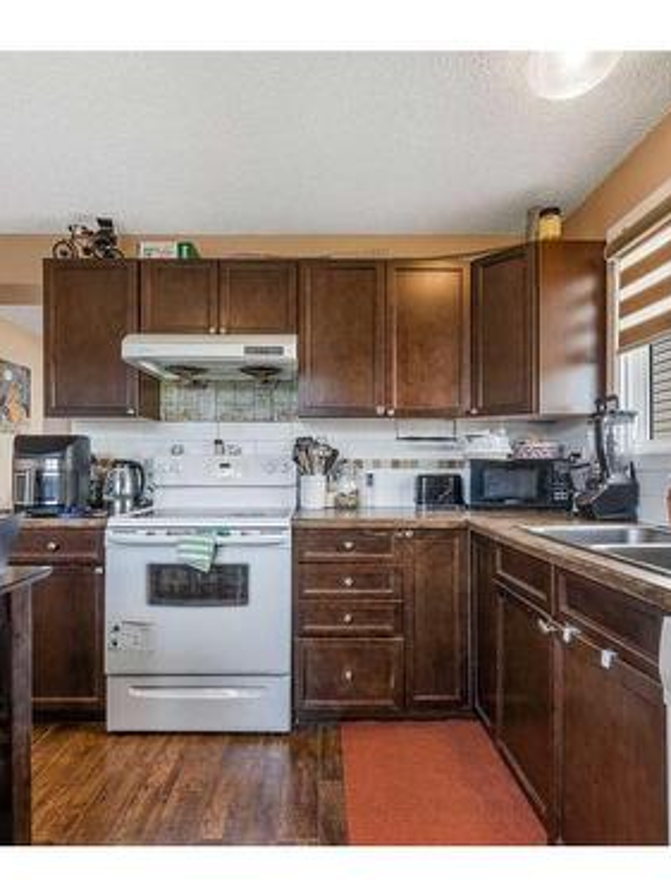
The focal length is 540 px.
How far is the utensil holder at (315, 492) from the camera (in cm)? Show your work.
Edges: (312, 474), (312, 510)
Actual size ≈ 18.7 cm
Size in pixels = 510 - 474 = 36 px
Distance from the camera = focal length × actual size / size in pixels = 540 × 18.7 / 36 = 280.5 cm
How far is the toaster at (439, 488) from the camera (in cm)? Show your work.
Edges: (415, 490), (463, 490)
Actual size ≈ 25.6 cm
Size in pixels = 463 - 415 = 48 px
Distance from the camera = focal length × actual size / size in pixels = 540 × 25.6 / 48 = 288.0 cm
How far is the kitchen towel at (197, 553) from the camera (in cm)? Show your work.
Edges: (175, 551), (217, 551)
Actual size ≈ 17.4 cm
Size in pixels = 217 - 175 = 42 px
Distance from the camera = focal length × actual size / size in pixels = 540 × 17.4 / 42 = 223.7 cm
